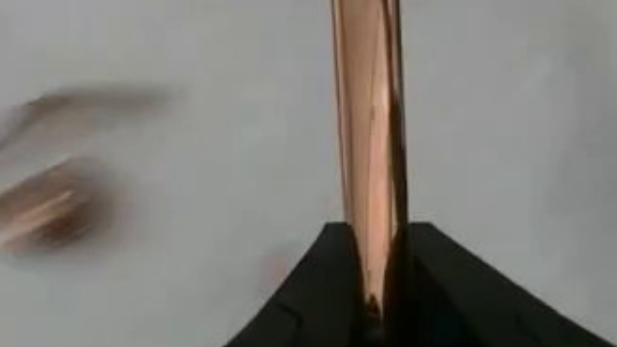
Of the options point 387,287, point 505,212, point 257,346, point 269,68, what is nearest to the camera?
point 257,346

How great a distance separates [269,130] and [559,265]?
0.393 ft

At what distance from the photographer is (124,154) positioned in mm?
247

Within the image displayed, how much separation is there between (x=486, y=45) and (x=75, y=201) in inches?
6.79

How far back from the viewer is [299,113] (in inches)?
9.55

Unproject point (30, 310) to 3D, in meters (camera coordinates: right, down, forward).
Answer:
(-0.106, 0.052, 0.233)

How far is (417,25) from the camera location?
0.247m

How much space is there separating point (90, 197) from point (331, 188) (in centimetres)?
9.6

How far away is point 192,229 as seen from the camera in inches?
9.23

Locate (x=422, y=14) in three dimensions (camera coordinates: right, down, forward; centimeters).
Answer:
(4.8, -6.7, 24.8)

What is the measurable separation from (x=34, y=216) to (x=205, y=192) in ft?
0.206

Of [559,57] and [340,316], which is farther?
[559,57]

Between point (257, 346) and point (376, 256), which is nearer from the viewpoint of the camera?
point (257, 346)

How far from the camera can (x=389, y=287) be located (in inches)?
3.48

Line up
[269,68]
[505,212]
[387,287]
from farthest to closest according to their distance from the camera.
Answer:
[269,68] → [505,212] → [387,287]

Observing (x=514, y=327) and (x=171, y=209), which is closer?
(x=514, y=327)

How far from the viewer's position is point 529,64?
237mm

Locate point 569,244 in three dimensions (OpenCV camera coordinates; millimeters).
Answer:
(94, 25, 216)

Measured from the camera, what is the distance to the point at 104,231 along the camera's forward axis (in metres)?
0.238

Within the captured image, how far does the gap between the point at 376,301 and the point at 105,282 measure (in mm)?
170

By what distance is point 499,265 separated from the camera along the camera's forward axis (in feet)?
0.713

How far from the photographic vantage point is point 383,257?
0.294ft

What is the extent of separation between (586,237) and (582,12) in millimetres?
92
